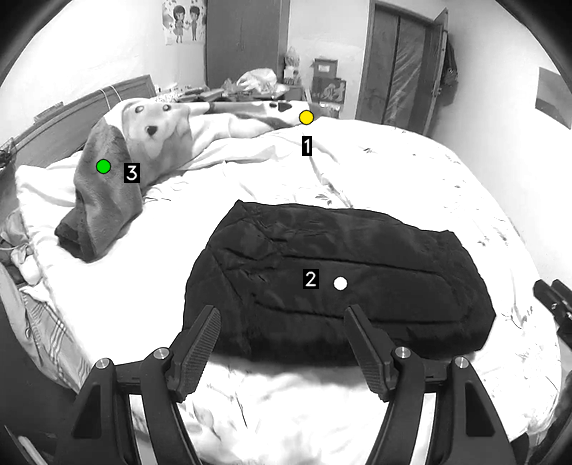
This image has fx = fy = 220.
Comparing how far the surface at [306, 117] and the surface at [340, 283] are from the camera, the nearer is the surface at [340, 283].
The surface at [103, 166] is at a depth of 39.5 centimetres.
